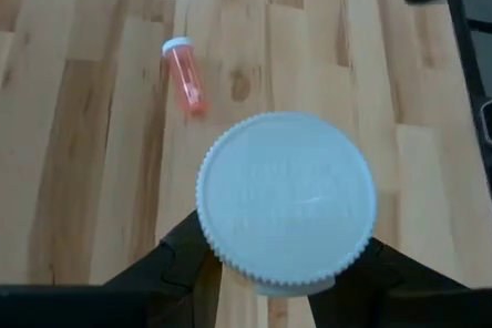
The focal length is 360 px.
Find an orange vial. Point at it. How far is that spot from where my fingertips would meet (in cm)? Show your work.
Where the fingertips would meet: pixel (265, 216), depth ≈ 11.0 cm
Orange vial: pixel (177, 50), depth ≈ 30.1 cm
Forward = object depth - fingertip depth = 30.1 - 11.0 = 19.1 cm
Right of the fingertips ≈ -5.6 cm
Down from the fingertips ≈ -10.6 cm
Distance = √(forward² + right² + down²) = √(19.1² + (-5.6)² + (-10.6)²) = 22.6 cm
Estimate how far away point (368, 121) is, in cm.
34.3
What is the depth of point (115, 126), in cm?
29.0
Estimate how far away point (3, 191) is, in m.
0.26
